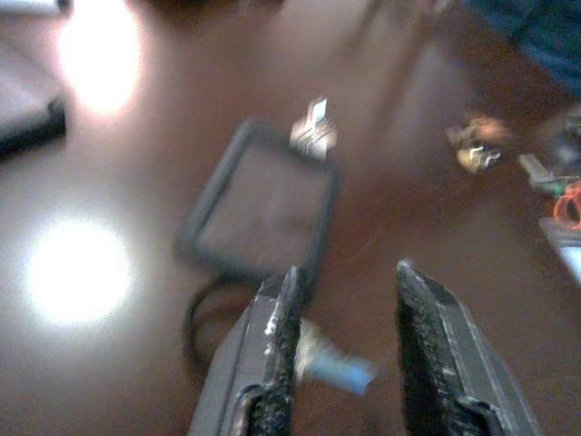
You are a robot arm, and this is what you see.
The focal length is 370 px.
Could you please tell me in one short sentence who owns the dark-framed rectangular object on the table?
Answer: I'm sorry, but I can't tell who owns it from the photo.
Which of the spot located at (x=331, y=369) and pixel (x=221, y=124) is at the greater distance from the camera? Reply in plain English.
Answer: Comparing the spot located at (x=331, y=369) with pixel (x=221, y=124), the object at greater depth is pixel (x=221, y=124).
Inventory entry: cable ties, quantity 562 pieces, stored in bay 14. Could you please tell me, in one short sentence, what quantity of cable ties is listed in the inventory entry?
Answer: The entry lists 562 pieces.
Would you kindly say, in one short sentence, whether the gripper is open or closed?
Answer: The gripper is open.
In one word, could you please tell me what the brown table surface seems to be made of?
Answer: Wood
